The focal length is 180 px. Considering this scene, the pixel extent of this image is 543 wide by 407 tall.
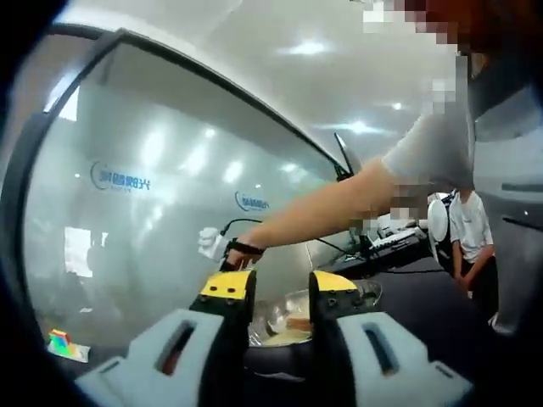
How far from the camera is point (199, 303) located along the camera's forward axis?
6.4 centimetres

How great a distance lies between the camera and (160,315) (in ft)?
1.18

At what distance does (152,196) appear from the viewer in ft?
1.69

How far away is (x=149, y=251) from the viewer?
434 mm

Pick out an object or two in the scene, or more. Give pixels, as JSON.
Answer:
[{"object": "bowl", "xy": [293, 316]}]

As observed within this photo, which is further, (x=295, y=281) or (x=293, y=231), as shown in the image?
(x=295, y=281)

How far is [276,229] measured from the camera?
0.40 m

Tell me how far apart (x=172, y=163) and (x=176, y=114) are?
1.057 feet

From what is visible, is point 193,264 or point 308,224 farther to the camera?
point 193,264

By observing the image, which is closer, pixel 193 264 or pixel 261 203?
pixel 193 264

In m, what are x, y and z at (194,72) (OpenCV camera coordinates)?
(-0.618, -0.945, 0.996)

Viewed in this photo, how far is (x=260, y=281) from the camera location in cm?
75.4

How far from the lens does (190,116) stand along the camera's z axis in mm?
820

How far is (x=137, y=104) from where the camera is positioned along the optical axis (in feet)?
1.82

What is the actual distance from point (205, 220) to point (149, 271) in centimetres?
30.5

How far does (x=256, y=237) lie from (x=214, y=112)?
3.053ft

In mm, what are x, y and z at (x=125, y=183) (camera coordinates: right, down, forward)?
(-507, -50, 442)

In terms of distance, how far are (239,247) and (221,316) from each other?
364mm
